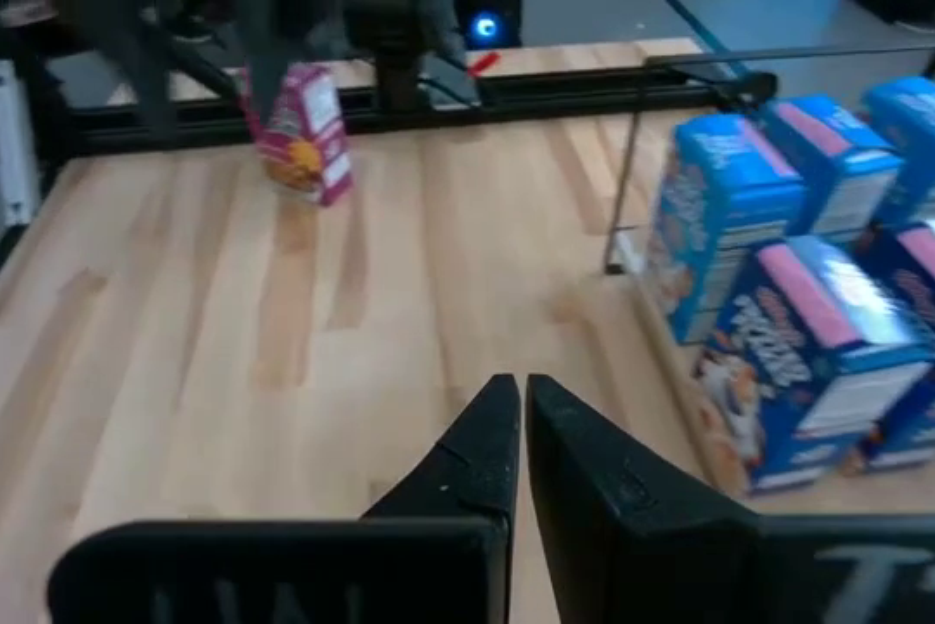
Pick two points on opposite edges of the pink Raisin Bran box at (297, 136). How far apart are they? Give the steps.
Physical size ≈ 8.1 cm
Endpoints: (257, 144), (344, 127)
Size in pixels = √((344 - 257)² + (144 - 127)²) = 89 px
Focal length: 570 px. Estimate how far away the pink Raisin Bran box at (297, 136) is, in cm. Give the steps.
Distance from the camera = focal length · physical size / size in pixels = 570 · 8.1 / 89 = 51.9 cm
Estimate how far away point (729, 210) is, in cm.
28.7
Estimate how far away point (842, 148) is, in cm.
29.6
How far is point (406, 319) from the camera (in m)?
0.442
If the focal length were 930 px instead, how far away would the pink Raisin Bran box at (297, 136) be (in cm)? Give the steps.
Distance from the camera = focal length · physical size / size in pixels = 930 · 8.1 / 89 = 84.6 cm
